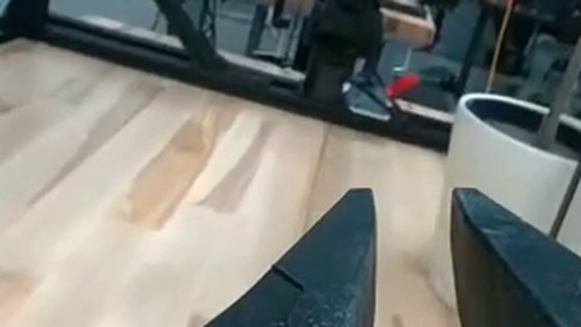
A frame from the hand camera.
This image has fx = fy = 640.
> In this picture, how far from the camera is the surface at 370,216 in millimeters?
Estimated at 91 millimetres.
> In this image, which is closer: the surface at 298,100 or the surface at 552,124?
The surface at 552,124 is closer to the camera.
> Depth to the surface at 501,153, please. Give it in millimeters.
Depth: 386 millimetres.
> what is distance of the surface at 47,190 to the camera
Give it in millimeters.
Close to 482 millimetres.
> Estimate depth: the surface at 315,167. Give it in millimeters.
The depth is 643 millimetres.
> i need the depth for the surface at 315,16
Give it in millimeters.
728 millimetres or so.
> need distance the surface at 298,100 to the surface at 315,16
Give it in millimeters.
Roughly 108 millimetres in a straight line.
